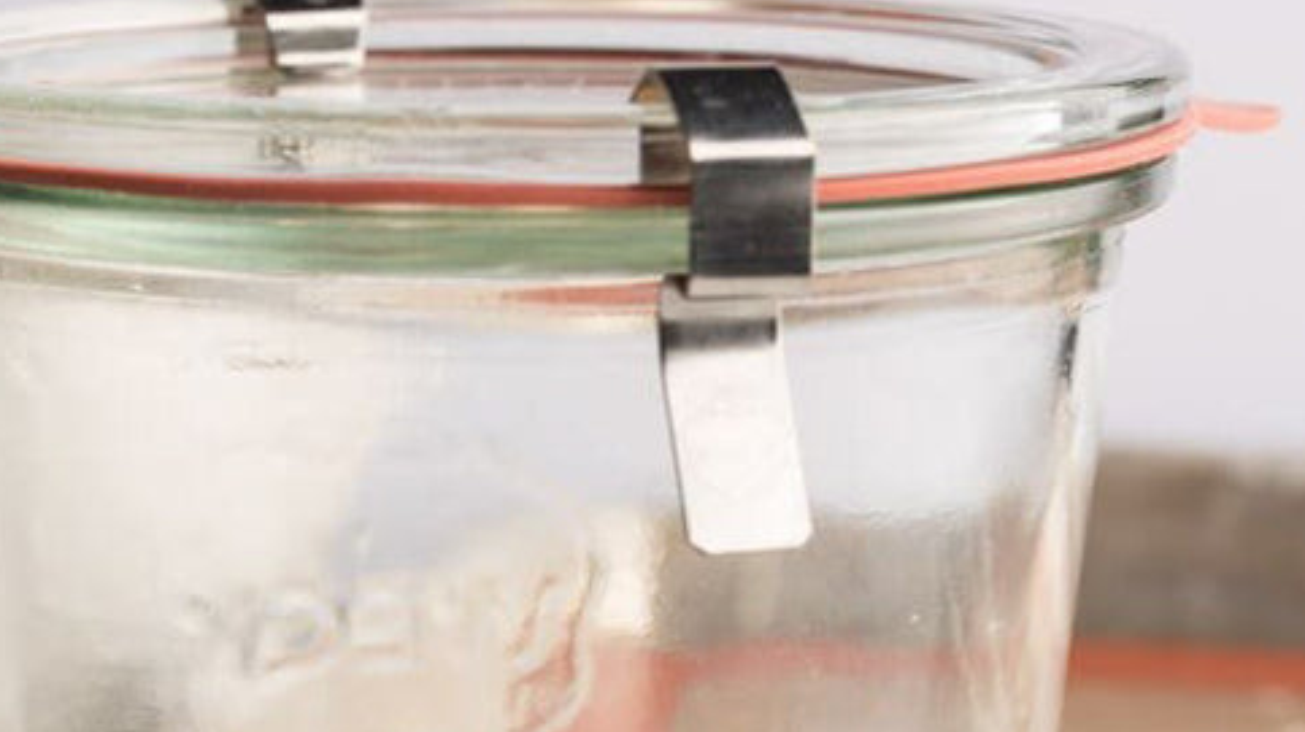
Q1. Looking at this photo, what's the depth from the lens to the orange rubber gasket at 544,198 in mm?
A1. 377mm

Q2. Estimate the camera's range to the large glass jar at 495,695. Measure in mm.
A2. 424mm

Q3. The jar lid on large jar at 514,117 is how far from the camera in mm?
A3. 379mm

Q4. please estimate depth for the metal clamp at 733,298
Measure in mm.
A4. 384mm

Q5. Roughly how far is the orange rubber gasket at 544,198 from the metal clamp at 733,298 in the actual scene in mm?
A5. 18mm

